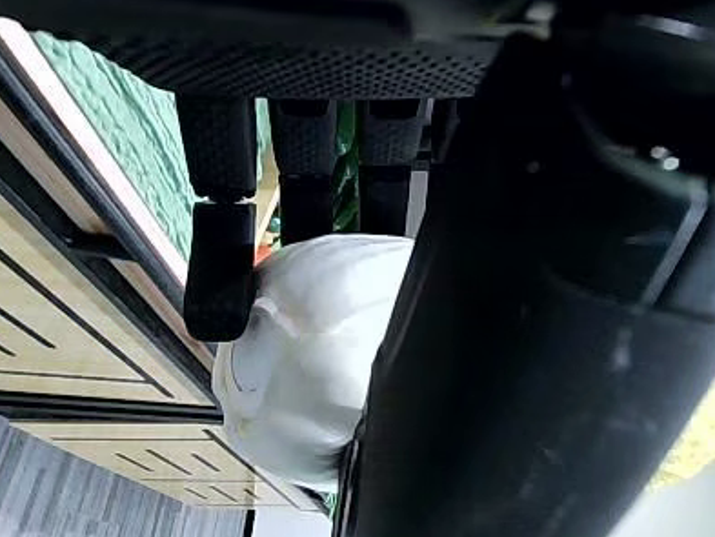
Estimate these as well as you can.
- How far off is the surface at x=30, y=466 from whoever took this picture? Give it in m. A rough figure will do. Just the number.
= 1.20
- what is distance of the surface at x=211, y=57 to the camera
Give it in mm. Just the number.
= 80
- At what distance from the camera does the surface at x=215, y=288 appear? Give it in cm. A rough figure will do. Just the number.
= 14
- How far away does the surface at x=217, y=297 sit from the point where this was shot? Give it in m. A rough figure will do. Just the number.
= 0.14
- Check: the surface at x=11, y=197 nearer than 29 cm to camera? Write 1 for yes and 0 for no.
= 0
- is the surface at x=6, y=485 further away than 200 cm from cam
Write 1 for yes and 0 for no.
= 0
